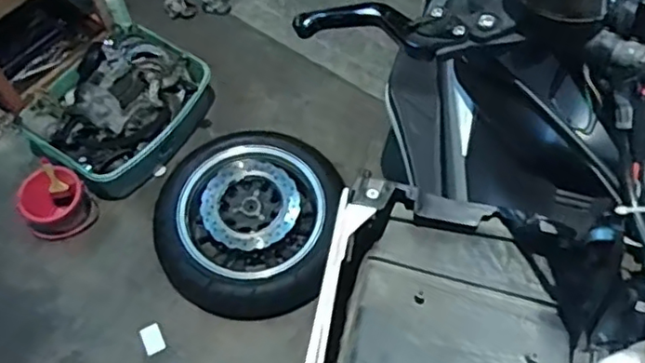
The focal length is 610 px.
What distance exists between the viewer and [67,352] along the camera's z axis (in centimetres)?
148.4

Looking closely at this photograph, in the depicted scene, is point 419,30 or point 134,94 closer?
point 419,30

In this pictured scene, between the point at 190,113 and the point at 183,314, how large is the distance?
53.5cm

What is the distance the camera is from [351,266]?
1.908 ft

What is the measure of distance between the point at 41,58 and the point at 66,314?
71.7 cm

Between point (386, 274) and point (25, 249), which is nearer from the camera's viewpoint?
point (386, 274)

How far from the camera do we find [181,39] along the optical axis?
1.991 meters

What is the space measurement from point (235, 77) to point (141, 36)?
32.1cm

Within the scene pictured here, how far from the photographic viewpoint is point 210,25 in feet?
6.594

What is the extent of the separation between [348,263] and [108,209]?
122.3cm

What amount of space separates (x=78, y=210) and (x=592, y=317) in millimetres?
1407

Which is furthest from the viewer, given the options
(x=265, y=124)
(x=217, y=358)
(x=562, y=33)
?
(x=265, y=124)

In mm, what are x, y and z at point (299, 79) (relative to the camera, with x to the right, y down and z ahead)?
(-71, -319, 1910)

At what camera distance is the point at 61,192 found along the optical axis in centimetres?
159.8

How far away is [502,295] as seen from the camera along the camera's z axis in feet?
1.811

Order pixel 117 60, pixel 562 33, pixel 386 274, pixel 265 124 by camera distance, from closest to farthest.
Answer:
pixel 562 33 < pixel 386 274 < pixel 117 60 < pixel 265 124

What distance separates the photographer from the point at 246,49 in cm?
195.0

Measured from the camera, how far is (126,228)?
5.337 ft

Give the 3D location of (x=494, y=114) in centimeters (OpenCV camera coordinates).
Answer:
(29.2, -11.4, 103.1)

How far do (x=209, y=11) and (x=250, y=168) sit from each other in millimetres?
730

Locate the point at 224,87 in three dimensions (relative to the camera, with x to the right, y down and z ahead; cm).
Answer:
(-30.4, -29.0, 189.1)

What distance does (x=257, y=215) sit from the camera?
1.523 meters
